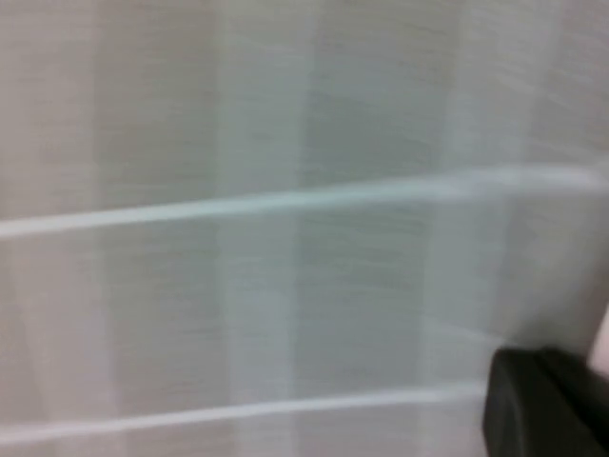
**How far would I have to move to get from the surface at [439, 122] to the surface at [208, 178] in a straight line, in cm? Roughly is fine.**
Just about 4 cm.

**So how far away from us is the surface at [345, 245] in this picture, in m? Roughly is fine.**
0.12 m from the camera.

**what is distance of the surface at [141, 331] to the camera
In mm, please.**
That's 124 mm.

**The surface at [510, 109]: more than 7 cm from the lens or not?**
yes

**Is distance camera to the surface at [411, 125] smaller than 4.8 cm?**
no

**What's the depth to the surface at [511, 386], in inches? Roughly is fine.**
4 in, roughly.

